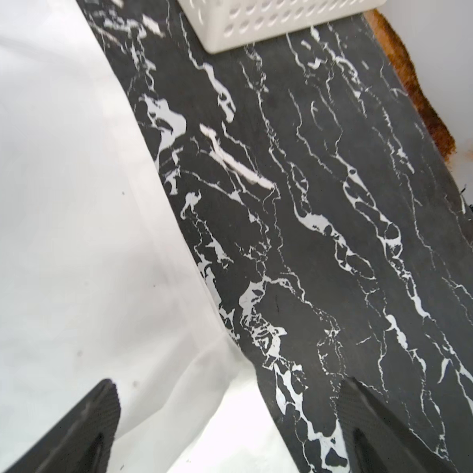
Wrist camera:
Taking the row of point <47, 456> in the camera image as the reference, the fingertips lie above it.
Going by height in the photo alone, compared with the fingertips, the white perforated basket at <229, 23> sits higher.
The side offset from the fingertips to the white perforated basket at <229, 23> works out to 0.1 inches to the left.
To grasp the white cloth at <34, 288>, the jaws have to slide left.
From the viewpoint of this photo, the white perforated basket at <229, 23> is 7.9 inches away.
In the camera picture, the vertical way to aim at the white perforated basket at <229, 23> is up.
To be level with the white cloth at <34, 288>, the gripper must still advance 2.5 inches.
